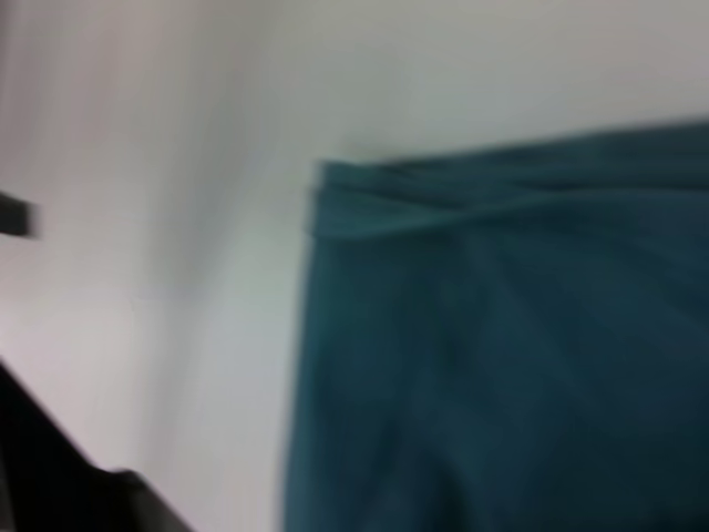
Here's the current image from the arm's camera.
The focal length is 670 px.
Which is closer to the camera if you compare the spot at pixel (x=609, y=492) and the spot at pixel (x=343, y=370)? The spot at pixel (x=609, y=492).
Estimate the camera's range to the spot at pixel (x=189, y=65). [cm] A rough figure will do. 48 cm.
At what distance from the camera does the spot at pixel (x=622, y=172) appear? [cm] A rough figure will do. 25 cm.
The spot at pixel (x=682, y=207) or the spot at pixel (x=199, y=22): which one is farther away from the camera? The spot at pixel (x=199, y=22).
